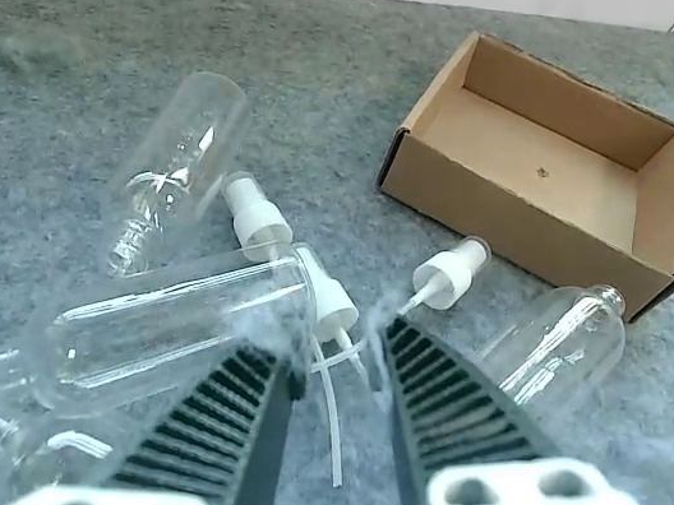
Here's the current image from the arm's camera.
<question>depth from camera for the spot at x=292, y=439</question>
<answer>8.4 in.</answer>
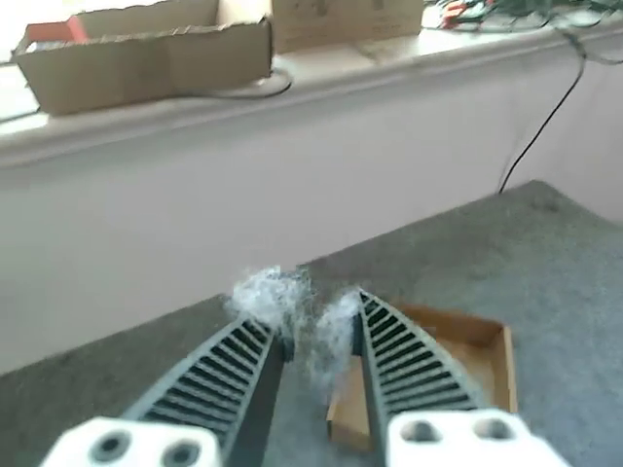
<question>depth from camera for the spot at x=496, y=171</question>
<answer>27.4 in.</answer>
